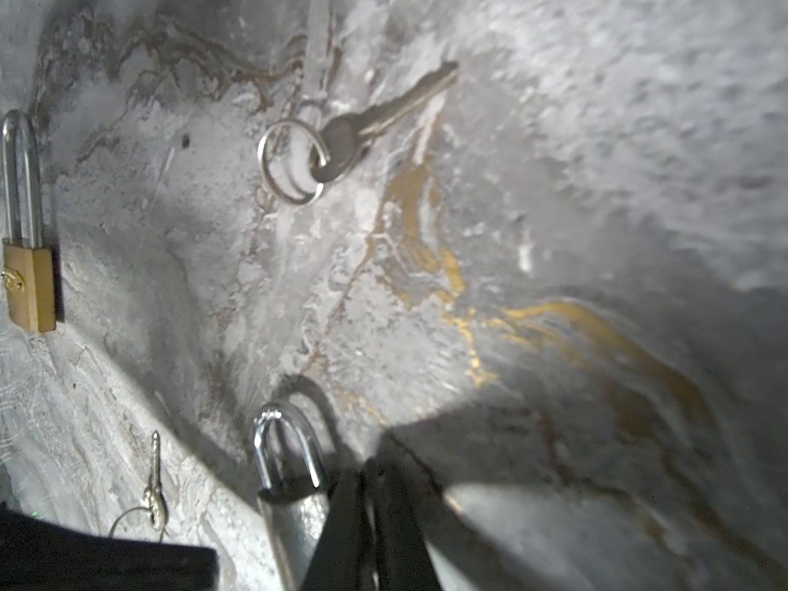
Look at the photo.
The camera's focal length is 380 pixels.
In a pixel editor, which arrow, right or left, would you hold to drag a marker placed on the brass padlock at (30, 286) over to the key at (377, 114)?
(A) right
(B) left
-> (A)
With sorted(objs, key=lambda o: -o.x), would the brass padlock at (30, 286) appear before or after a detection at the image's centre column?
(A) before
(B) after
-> (B)
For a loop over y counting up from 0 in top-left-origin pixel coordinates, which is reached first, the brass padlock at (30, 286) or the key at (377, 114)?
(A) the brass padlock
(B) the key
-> (B)
